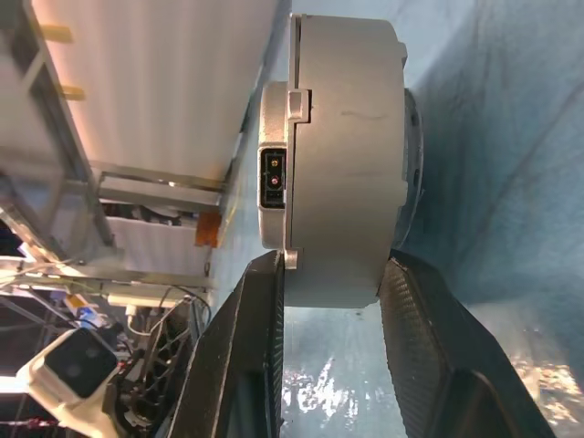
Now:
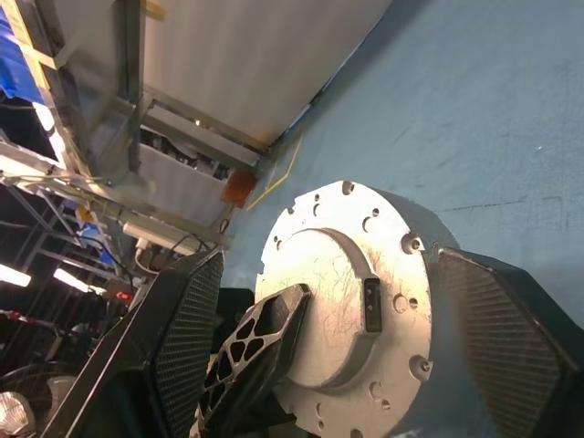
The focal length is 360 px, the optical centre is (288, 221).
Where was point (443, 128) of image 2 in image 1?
hidden
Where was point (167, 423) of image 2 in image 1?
on the gripper
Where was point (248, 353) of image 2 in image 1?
moved
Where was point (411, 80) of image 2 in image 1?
hidden
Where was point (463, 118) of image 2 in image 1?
hidden
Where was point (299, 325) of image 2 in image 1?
moved
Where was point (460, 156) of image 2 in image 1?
hidden
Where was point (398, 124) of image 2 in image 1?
hidden
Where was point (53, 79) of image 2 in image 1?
out of view
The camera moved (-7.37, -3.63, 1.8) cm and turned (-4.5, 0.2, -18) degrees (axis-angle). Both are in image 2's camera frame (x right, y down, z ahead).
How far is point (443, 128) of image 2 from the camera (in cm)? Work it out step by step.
Same point in image 1: hidden, so can't triangulate
Depth ≈ 28.2 cm
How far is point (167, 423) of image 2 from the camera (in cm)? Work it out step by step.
Same point in image 1: it moves with the camera, so can't triangulate
Depth ≈ 6.5 cm
